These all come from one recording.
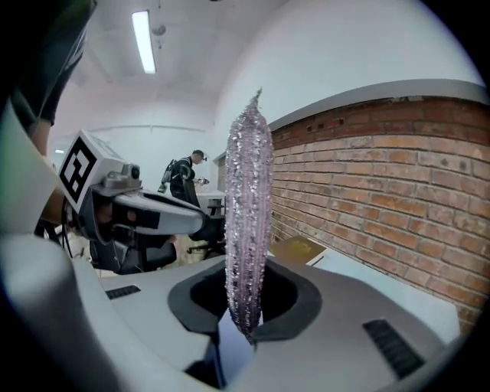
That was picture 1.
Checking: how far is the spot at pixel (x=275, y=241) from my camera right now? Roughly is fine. 88cm.
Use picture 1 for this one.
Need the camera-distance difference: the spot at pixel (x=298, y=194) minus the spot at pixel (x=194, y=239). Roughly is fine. -52cm.
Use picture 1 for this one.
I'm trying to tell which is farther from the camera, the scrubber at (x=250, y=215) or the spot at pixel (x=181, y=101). The spot at pixel (x=181, y=101).
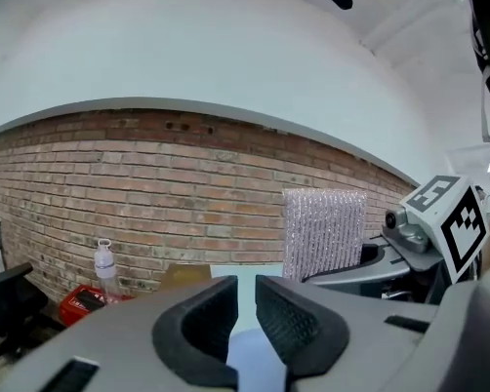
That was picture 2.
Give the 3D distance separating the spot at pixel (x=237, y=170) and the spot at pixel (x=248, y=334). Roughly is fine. 63cm.
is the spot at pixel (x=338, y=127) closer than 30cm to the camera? No.
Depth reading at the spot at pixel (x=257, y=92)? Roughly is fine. 59cm.
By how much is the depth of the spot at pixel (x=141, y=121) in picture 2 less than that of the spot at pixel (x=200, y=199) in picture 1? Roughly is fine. 127cm.
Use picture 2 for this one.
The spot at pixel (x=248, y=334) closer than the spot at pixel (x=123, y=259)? Yes.
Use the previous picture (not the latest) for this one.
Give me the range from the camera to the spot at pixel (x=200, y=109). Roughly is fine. 227cm.
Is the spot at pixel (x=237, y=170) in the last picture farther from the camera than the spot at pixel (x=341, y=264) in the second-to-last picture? Yes.
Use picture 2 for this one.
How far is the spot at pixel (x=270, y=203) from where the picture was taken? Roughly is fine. 74cm.
